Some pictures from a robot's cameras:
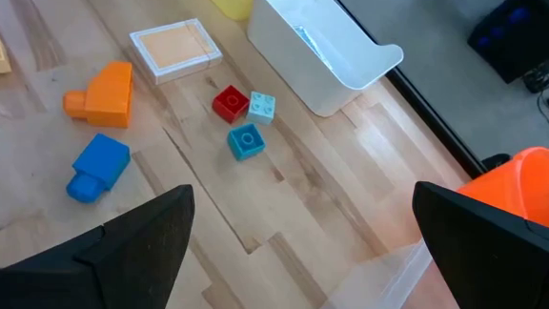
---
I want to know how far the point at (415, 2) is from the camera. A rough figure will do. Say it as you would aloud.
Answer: Ninety-three inches.
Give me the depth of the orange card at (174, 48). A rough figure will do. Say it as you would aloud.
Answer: Fifteen inches.
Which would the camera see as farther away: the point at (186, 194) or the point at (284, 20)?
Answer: The point at (284, 20).
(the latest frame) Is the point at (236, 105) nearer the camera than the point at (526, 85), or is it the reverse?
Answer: The point at (236, 105).
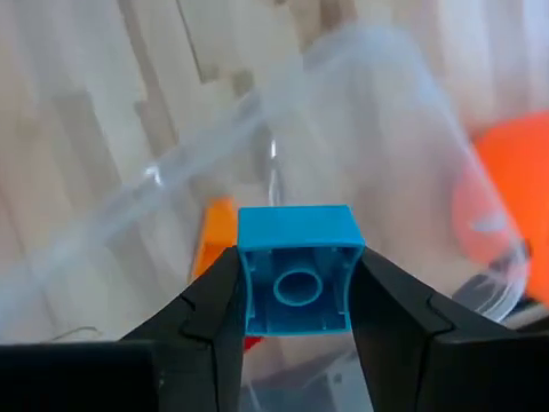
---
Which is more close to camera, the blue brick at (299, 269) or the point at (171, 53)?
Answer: The blue brick at (299, 269).
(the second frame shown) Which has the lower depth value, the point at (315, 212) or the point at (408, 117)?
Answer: The point at (315, 212).
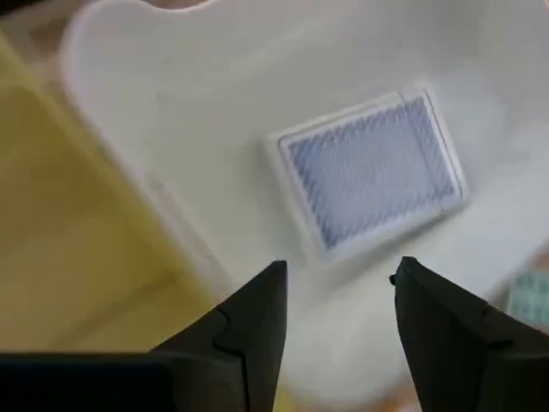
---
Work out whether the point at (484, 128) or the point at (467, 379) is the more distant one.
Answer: The point at (484, 128).
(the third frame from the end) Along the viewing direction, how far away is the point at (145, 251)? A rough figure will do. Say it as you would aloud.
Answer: Three inches.
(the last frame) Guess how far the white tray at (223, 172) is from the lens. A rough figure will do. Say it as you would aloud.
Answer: Seven inches.
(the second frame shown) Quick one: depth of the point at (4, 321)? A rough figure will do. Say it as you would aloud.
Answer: Twelve inches.
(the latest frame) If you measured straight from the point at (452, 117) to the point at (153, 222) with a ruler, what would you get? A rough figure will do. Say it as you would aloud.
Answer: Seven inches.
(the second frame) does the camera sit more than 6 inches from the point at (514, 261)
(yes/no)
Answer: Yes.
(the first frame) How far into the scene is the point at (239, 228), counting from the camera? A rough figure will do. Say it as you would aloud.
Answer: Thirteen inches.
